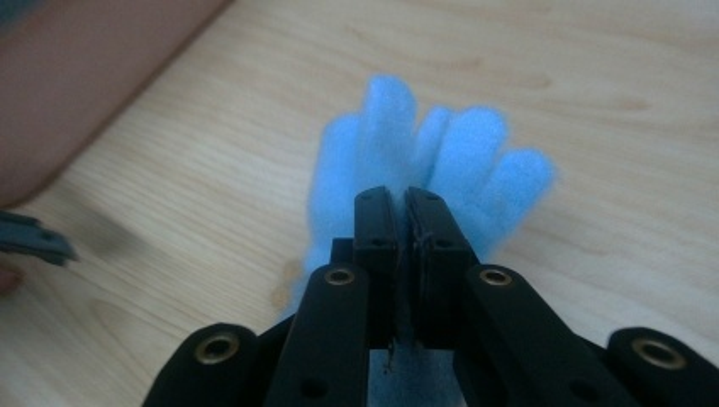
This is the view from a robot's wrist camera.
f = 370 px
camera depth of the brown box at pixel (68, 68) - 20.4 cm
